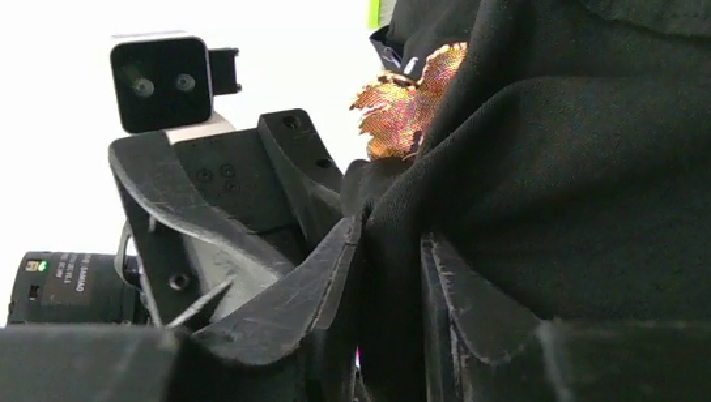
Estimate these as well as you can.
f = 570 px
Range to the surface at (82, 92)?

~613 millimetres.

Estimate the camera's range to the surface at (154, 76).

~256 millimetres.

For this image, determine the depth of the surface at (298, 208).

~242 millimetres.

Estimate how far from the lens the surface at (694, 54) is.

~145 millimetres.

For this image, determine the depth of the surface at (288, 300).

~94 millimetres.

